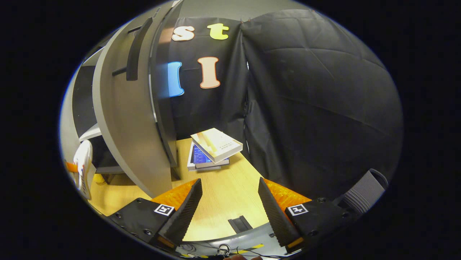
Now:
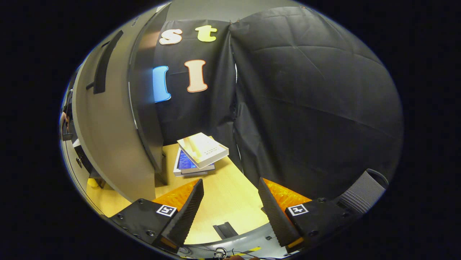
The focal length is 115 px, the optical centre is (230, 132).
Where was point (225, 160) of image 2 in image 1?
[238, 156]
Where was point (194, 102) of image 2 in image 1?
[206, 98]
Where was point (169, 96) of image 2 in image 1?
[182, 91]
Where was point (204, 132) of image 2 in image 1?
[216, 128]
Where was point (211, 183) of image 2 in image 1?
[224, 177]
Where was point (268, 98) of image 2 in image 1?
[279, 97]
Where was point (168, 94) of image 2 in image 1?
[181, 90]
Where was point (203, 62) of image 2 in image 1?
[216, 59]
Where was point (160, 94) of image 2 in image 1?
[174, 89]
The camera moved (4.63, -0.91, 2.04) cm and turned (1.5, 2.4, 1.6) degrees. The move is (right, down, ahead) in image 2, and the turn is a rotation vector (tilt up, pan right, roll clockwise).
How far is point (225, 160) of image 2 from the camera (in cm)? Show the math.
Same point in image 1: (238, 156)
Lens distortion: too large to triangulate
Depth by eye ~ 59.0 cm
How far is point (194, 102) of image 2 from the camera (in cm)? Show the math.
Same point in image 1: (206, 98)
Lens distortion: too large to triangulate
Depth by eye ~ 77.4 cm
